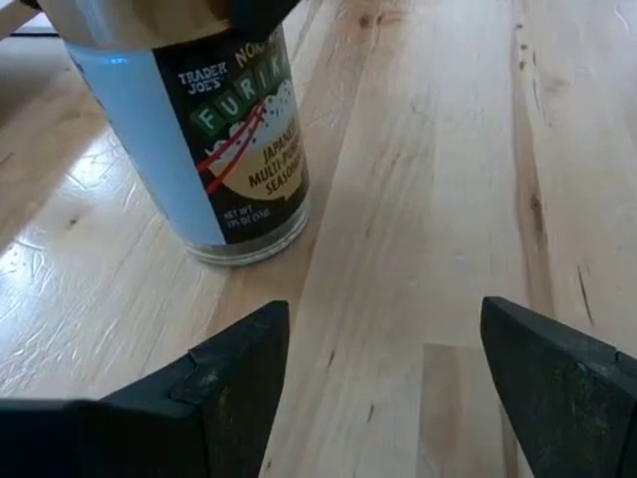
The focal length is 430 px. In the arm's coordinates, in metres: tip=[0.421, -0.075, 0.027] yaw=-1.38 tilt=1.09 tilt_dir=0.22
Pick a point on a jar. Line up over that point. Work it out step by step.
Jar: at (226, 146)
Spot straight below the gripper: (381, 380)
Gap right in the picture ≈ -0.043 m
Gap up in the picture ≈ 0.047 m
Picture right, in the arm's axes = (cos(yaw), sin(yaw)) = (cos(-1.38), sin(-1.38)) = (0.190, -0.982)
Picture up, in the arm's axes = (-sin(yaw), cos(yaw)) = (0.982, 0.190)
Move = gap right · picture right + gap up · picture up = -0.043 · (0.190, -0.982) + 0.047 · (0.982, 0.190) = (0.038, 0.051) m
Goal = tip + move = (0.421, -0.075) + (0.038, 0.051) = (0.459, -0.024) m
Distance to move = √(0.038² + 0.051²) = 0.064 m
Lined up before moving (within 0.02 m)? 0.064 ≥ 0.02, so no
